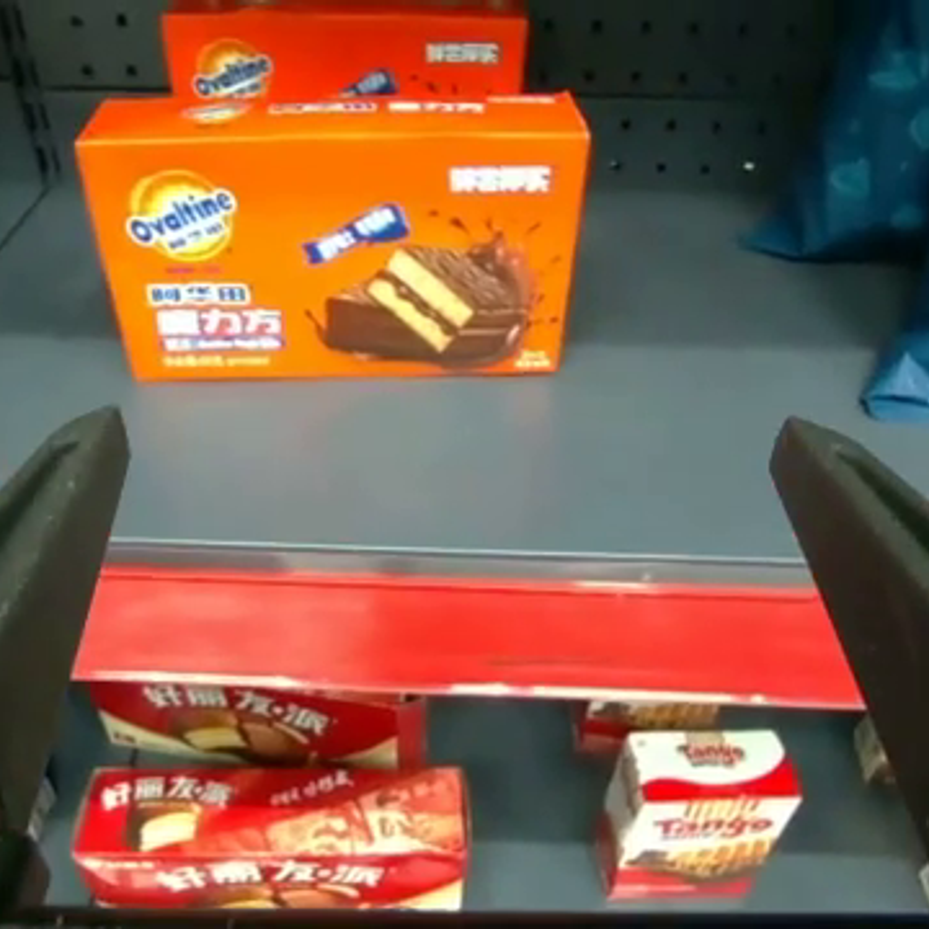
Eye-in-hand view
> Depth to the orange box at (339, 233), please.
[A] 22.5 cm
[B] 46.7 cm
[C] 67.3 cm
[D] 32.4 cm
D
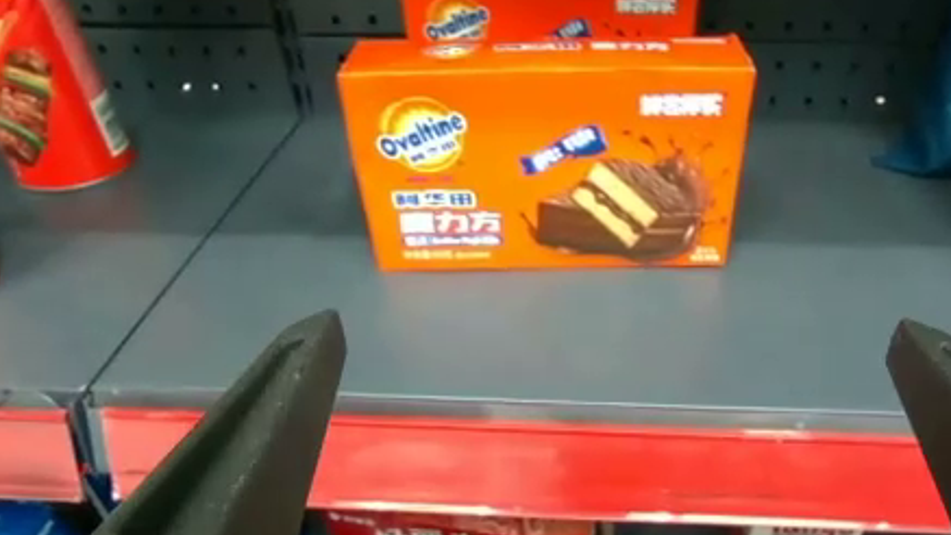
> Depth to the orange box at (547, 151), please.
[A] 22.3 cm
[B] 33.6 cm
B
